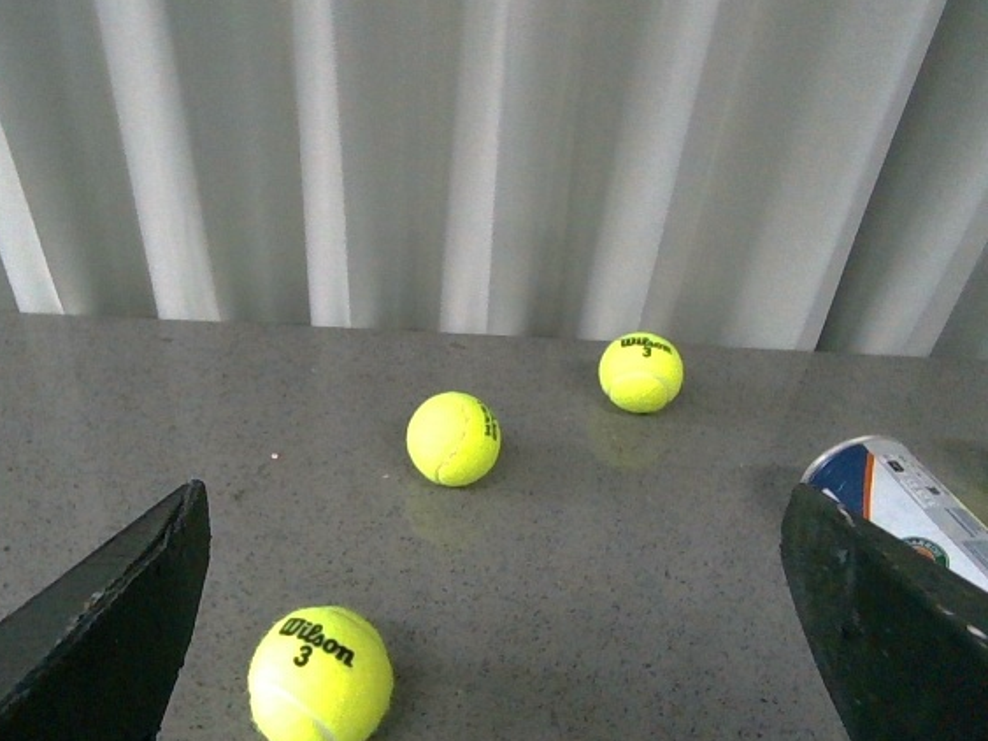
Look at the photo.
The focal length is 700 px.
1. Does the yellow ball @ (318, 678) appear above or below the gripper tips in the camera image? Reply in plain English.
In the camera image, the yellow ball @ (318, 678) is below the gripper tips.
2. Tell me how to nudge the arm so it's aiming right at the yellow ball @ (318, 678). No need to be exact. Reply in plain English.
Go 2 inches to the left and 8 inches down.
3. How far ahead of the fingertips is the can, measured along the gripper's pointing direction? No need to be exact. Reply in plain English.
The can is 10 inches ahead.
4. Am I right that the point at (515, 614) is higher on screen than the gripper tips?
No.
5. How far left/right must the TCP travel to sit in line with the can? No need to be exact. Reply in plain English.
That's 10 inches to the right.
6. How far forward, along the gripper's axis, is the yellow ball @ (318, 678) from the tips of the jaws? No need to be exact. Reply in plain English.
5 inches forward.
